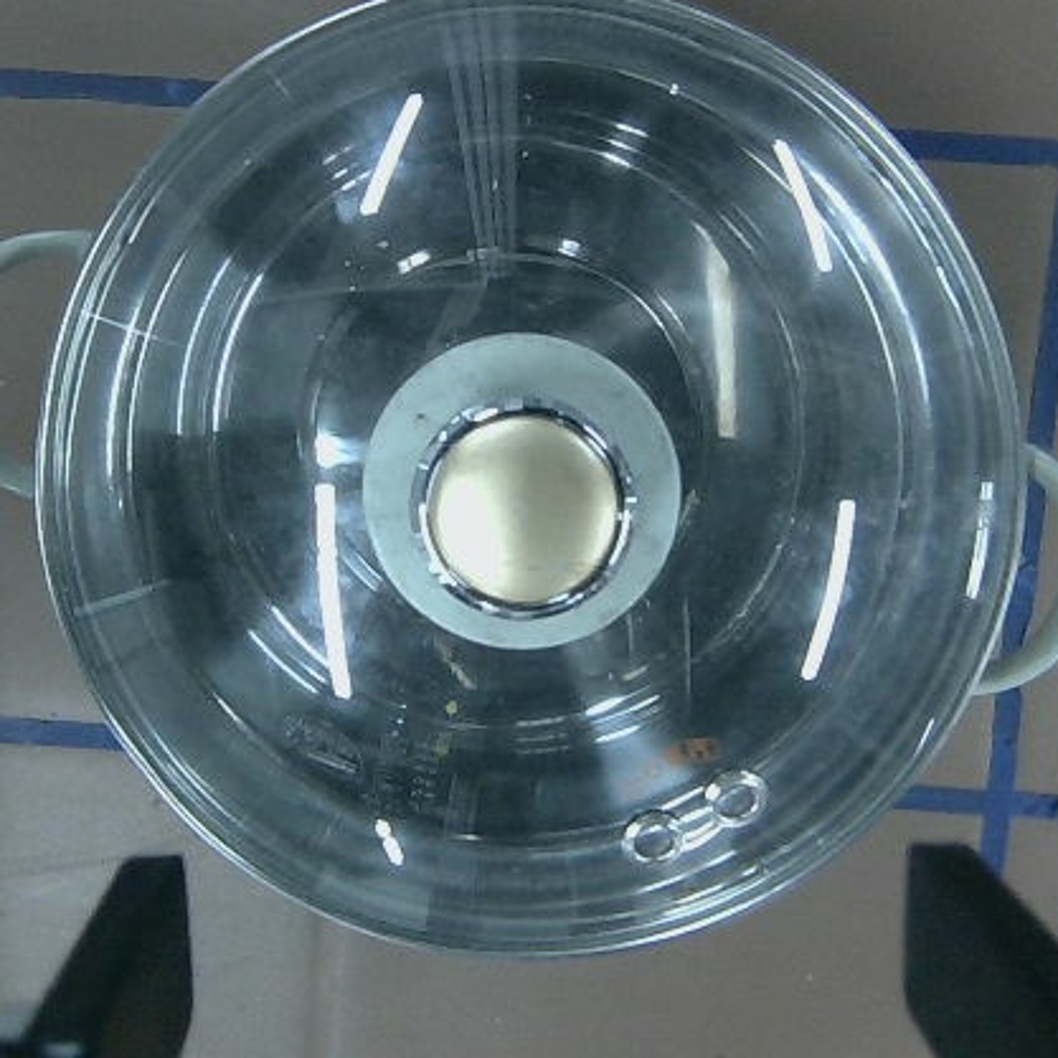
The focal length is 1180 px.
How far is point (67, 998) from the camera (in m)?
0.113
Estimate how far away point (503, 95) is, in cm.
30.2
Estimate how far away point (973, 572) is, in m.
0.298
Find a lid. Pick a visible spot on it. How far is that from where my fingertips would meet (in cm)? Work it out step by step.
Where the fingertips would meet: at (538, 874), depth: about 16.0 cm
Lid: at (534, 468), depth: about 23.2 cm
Forward = object depth - fingertip depth = 23.2 - 16.0 = 7.2 cm
Right of the fingertips: about 0.4 cm
Down from the fingertips: about -5.4 cm
Straight-line distance = sqrt(forward^2 + right^2 + down^2) = sqrt(7.2^2 + 0.4^2 + (-5.4)^2) = 9.0 cm
